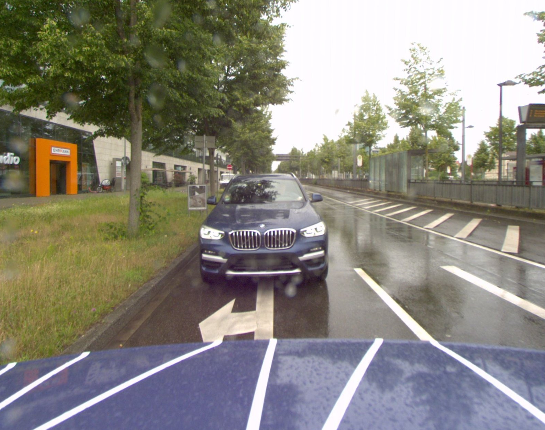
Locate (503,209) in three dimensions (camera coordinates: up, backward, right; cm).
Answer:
(23, -1130, 838)

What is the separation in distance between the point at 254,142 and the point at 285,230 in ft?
98.3

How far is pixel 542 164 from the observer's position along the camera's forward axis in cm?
2309

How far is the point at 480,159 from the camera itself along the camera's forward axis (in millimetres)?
47053

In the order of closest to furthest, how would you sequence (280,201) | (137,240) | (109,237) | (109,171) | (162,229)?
(280,201), (137,240), (109,237), (162,229), (109,171)

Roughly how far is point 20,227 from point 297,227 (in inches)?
320

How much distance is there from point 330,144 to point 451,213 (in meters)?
33.8

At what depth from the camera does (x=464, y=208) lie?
12.8m

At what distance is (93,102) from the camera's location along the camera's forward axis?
6908 mm

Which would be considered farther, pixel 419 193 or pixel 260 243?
pixel 419 193

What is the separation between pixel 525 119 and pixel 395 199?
9.78 meters

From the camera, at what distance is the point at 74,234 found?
26.2 ft

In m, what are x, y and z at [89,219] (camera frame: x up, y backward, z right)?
(-0.11, -10.10, -5.86)

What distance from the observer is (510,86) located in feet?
35.0

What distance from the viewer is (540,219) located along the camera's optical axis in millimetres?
9275

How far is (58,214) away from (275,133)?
28.6 metres

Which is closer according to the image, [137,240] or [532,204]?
[137,240]

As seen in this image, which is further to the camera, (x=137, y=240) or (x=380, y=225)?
(x=380, y=225)

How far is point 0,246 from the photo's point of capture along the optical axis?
6.66 metres

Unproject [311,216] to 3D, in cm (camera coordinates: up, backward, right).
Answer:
(-1, -519, 64)

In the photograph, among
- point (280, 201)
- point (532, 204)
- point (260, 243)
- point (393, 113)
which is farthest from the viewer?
point (393, 113)

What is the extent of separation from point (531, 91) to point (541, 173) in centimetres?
1958

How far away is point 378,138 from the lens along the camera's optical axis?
25.8m
